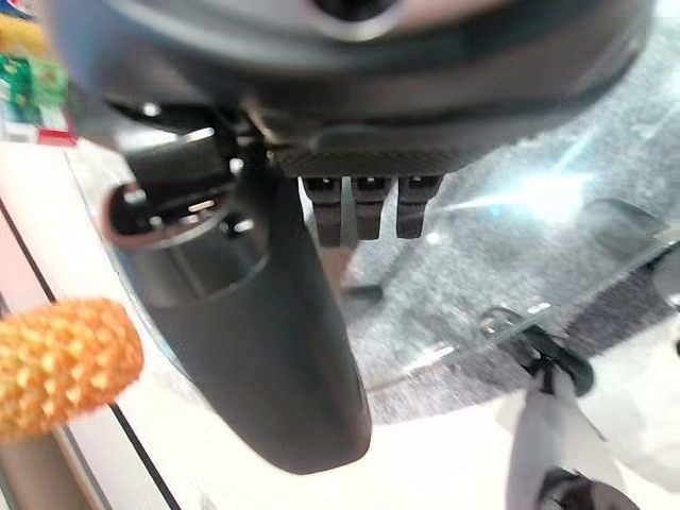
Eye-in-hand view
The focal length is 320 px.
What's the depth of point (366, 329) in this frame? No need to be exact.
Roughly 72cm.
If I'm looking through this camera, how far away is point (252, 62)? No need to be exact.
Roughly 4cm.
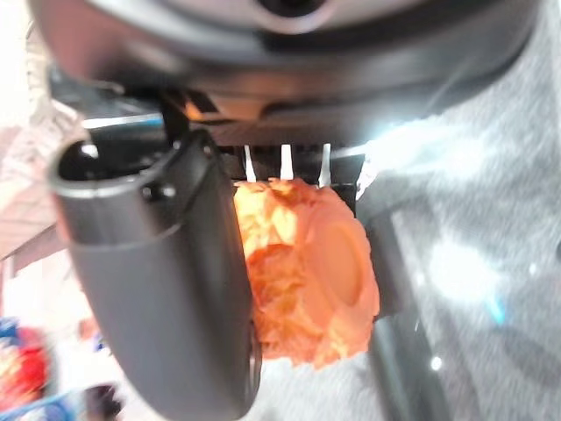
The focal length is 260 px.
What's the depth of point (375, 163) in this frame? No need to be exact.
Roughly 19cm.
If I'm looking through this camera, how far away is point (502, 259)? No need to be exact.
Roughly 15cm.
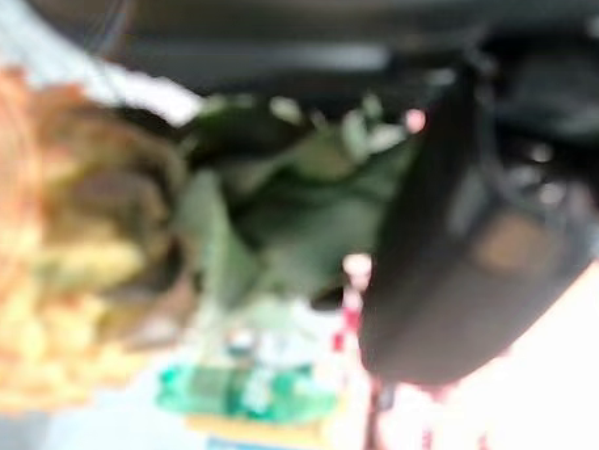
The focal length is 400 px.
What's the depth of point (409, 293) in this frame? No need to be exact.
Roughly 6cm.
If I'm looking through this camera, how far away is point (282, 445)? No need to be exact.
Roughly 43cm.
